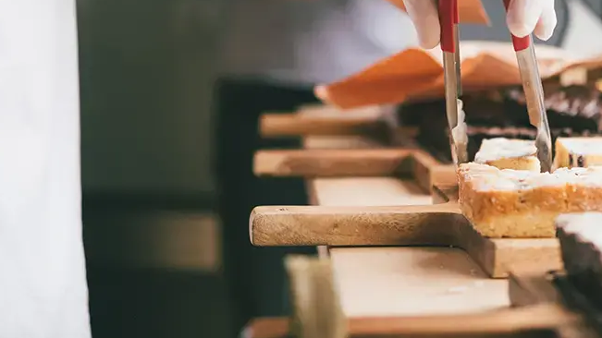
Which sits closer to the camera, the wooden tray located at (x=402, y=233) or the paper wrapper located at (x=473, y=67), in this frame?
the wooden tray
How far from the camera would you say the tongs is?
approx. 839 mm
